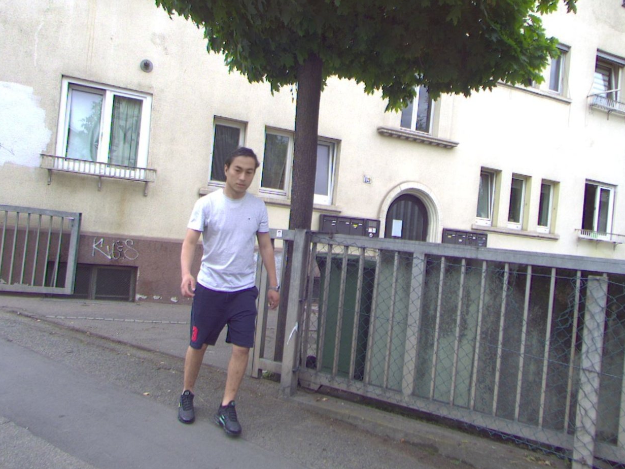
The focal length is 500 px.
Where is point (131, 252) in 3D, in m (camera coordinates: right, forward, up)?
(-2.67, 7.49, -0.25)

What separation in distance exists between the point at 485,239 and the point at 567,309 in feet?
23.9

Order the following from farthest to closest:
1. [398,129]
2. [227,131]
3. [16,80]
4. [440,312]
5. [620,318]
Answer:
[398,129]
[227,131]
[16,80]
[440,312]
[620,318]

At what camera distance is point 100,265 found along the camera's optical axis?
7.41 m

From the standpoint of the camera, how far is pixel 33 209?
692cm

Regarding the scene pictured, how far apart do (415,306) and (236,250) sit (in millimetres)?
1278

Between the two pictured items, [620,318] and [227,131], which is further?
[227,131]

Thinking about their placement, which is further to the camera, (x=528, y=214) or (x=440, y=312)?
(x=528, y=214)

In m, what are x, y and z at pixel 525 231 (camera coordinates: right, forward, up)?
(4.59, 10.57, 0.06)

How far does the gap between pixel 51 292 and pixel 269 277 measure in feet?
15.9

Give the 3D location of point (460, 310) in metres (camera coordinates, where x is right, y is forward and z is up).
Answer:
(1.00, 3.33, -0.50)

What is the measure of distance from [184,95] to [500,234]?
6.76 meters

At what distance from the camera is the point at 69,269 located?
7.08 m

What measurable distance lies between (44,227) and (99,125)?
5.24ft

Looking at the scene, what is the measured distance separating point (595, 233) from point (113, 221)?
10121 mm

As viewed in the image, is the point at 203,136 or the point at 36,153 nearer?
the point at 36,153

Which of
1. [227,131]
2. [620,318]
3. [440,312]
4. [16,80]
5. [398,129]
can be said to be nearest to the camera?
[620,318]

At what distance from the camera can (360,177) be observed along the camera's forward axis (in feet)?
29.7

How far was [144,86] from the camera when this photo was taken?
7602mm

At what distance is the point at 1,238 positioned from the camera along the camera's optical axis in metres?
6.84

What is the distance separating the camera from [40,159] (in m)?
7.09

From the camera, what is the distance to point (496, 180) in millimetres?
10435

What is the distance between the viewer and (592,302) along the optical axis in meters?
2.97
